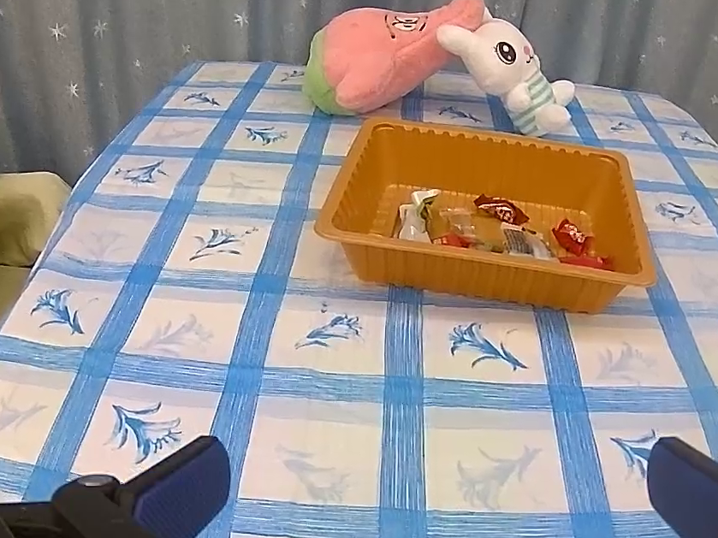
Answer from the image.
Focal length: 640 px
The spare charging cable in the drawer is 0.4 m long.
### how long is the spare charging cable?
The spare charging cable is 0.4 m long.

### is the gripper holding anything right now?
No, there's nothing between the gripper fingers.

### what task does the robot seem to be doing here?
probably picking or sorting wrapped candies

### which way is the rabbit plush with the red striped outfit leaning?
The rabbit's striped outfit is pale green and white, not red.

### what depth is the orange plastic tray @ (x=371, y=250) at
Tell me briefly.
The depth of the orange plastic tray @ (x=371, y=250) is 507 mm.

